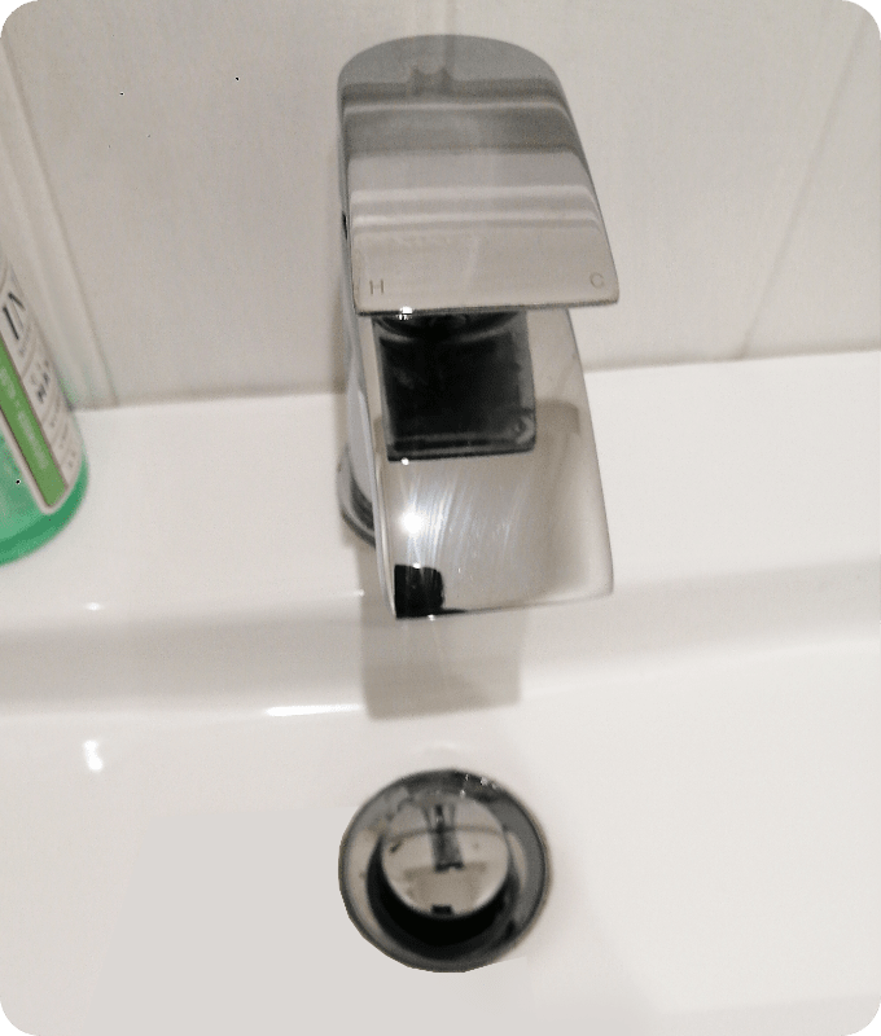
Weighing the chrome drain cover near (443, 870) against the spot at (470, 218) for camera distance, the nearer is the spot at (470, 218).
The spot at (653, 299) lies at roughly 453 millimetres from the camera.
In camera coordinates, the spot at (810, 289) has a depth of 460 millimetres.
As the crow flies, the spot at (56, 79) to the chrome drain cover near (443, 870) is 254 millimetres.
